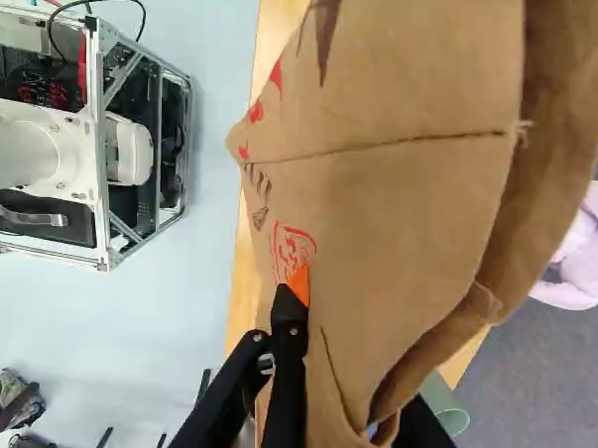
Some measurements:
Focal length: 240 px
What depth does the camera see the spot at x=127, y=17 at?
~932 mm

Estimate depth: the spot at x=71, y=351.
~1434 mm

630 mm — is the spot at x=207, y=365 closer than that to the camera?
no

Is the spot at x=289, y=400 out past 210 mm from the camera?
no

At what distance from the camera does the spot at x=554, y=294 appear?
~352 mm

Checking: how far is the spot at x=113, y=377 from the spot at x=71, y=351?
~293 mm

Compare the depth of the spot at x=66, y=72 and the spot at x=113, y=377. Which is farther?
the spot at x=113, y=377

